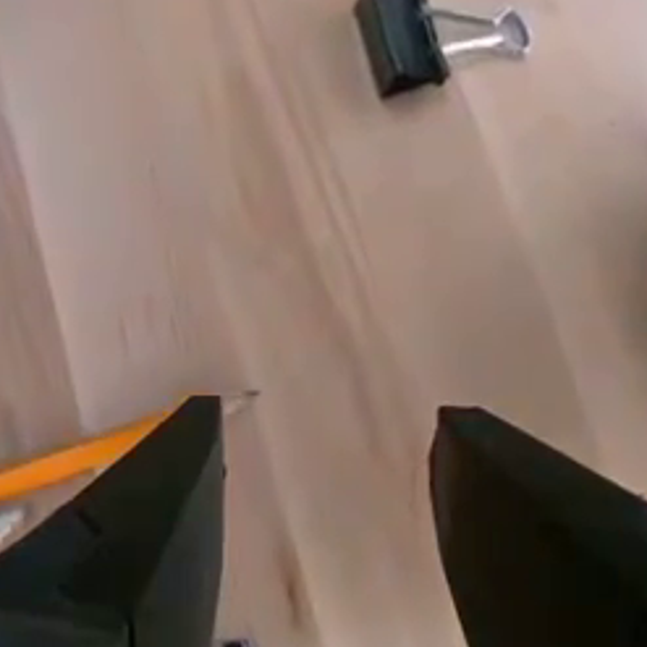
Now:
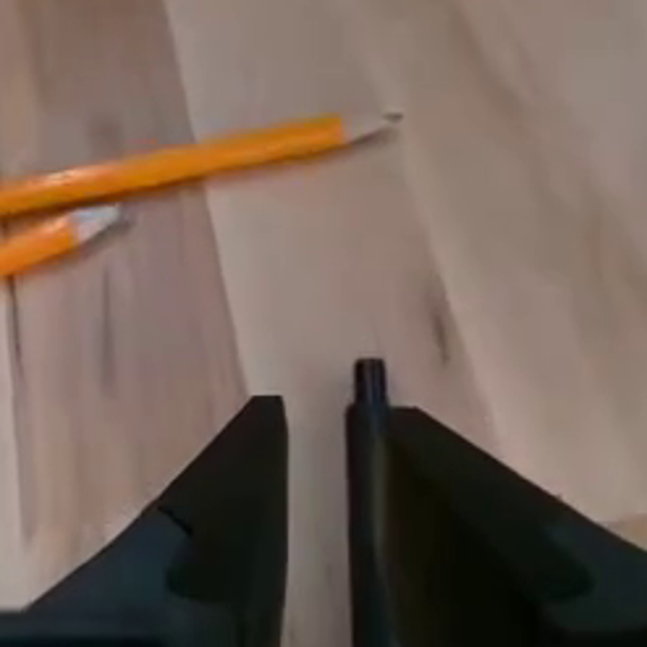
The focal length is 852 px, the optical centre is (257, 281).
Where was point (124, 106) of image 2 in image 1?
[16, 387]
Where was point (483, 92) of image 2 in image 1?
[330, 348]
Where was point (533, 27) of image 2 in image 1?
[374, 271]
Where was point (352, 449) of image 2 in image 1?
out of view
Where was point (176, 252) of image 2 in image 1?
hidden
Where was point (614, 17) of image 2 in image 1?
[443, 254]
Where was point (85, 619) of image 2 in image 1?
on the gripper
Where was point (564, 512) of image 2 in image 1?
on the gripper
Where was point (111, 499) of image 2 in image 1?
out of view
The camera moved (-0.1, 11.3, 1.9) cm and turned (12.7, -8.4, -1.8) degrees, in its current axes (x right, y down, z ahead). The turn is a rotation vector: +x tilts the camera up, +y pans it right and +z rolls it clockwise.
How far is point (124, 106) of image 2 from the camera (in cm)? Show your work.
In image 1: (16, 387)
Lens distortion: small
With the camera's turn undone = (16, 387) rotated by (-12.7, 8.4, 1.8) degrees = (132, 575)
Disparity in y = 575 - 106 = 469 px
Pixels from centre = 575 - 281 = 294 px
Depth = (focal length * move down - pixels from centre * move ahead) / disparity = (852 * 11.3 - 294 * 1.9) / 469 = (9627.6 - 558.6) / 469 = 9069 / 469 = 19.3 cm
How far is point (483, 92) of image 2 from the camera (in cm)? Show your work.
In image 1: (330, 348)
Lens distortion: small
With the camera's turn undone = (330, 348) rotated by (-12.7, 8.4, 1.8) degrees = (460, 554)
Disparity in y = 554 - 92 = 462 px
Pixels from centre = 554 - 281 = 273 px
Depth = (focal length * move down - pixels from centre * move ahead) / disparity = (852 * 11.3 - 273 * 1.9) / 462 = (9627.6 - 518.7) / 462 = 9108.9 / 462 = 19.7 cm
